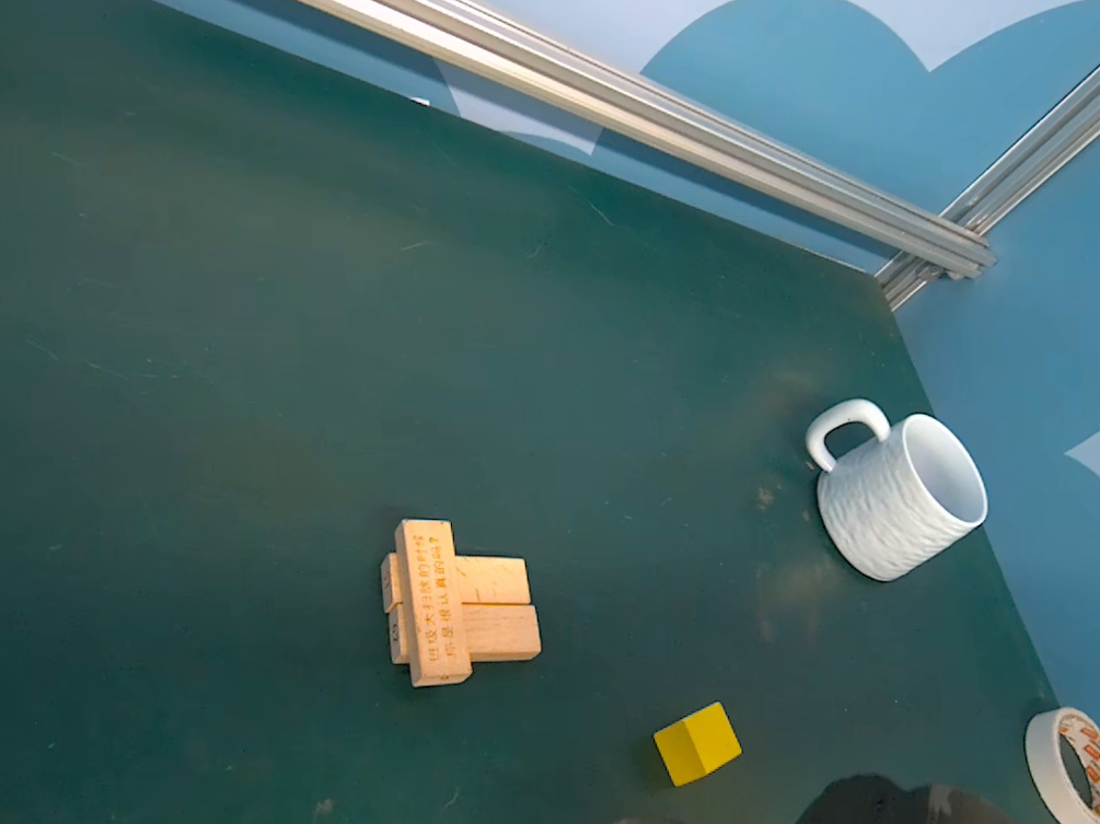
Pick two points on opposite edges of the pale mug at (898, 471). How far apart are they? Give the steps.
Actual span ≈ 12.5 cm
Edges: (822, 520), (955, 435)
Apparent span = √((955 − 822)² + (520 − 435)²) = 158 px
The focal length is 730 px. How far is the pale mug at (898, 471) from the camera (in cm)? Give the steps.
Depth = focal length × actual span ÷ apparent span = 730 × 12.5 ÷ 158 = 57.8 cm
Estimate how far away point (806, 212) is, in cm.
73.2
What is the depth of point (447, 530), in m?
0.368
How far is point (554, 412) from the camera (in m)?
0.478
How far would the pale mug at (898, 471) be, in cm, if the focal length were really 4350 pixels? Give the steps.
Depth = focal length × actual span ÷ apparent span = 4350 × 12.5 ÷ 158 = 344.1 cm
